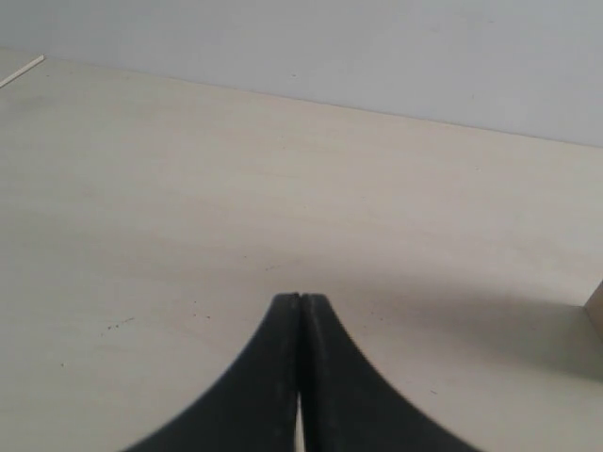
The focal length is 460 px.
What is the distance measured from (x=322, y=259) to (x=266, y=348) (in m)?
0.313

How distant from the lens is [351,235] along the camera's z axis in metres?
0.431

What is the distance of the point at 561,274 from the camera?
430 mm

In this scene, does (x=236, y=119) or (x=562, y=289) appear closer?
(x=562, y=289)

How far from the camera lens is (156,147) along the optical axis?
1.664ft

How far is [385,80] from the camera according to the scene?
644mm

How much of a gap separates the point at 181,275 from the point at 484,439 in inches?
9.26

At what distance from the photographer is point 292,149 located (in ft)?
1.798

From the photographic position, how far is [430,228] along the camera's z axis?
0.459 metres

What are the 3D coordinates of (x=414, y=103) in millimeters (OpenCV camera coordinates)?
(163, -145, 661)

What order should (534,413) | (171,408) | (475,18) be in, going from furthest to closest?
1. (475,18)
2. (534,413)
3. (171,408)

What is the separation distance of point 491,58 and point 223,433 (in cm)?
65.3

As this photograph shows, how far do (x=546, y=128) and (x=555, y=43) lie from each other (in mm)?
123

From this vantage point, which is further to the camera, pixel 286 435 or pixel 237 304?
pixel 237 304

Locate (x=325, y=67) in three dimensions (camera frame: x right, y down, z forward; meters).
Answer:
(0.036, -0.190, 0.639)

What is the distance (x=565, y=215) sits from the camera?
517 mm

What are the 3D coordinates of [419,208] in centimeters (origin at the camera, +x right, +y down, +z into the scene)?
(12.6, 0.4, 48.4)

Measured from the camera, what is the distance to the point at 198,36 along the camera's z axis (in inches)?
24.71

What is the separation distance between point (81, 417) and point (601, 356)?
1.195ft

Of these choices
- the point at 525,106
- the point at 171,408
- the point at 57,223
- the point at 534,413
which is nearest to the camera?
the point at 171,408

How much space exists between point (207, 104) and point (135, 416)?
42.7 cm

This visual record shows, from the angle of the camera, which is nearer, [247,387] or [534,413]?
[247,387]

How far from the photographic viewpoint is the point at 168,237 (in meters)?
0.393
